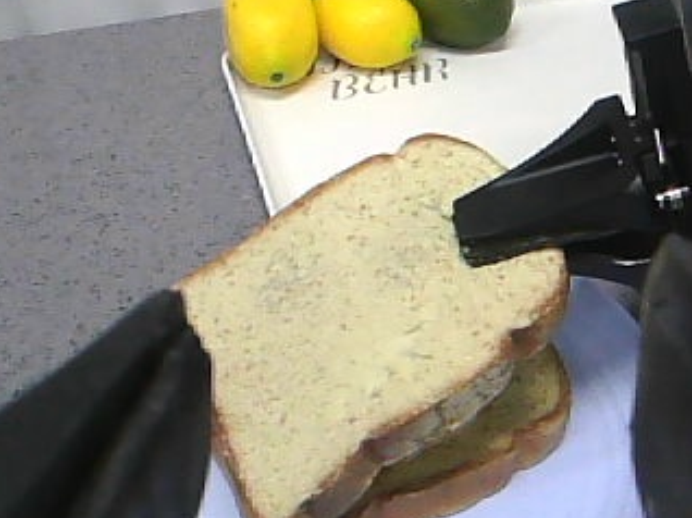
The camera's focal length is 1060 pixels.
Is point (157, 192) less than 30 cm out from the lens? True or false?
False.
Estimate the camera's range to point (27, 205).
About 60.8 cm from the camera.
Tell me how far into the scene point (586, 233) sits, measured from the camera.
It's about 37.3 cm away.
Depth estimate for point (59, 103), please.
It's about 69.7 cm away.
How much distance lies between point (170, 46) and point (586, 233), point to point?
45.4 cm or so.
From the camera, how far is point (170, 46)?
The camera is 75.1 cm from point (170, 46).
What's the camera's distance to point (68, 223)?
Point (68, 223) sits about 59.1 cm away.
